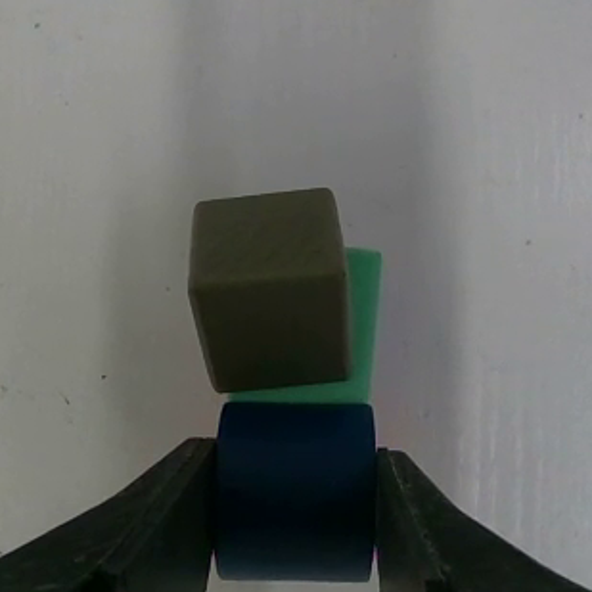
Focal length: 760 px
The width of the olive-grey block at (269, 265) is 1 in.
Along the camera's viewing axis, the green block at (363, 261) is 7 in out.
